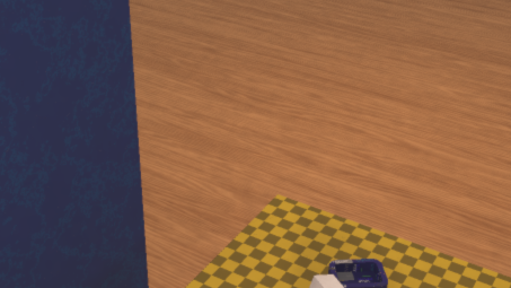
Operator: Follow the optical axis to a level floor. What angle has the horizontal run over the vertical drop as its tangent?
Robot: 59°
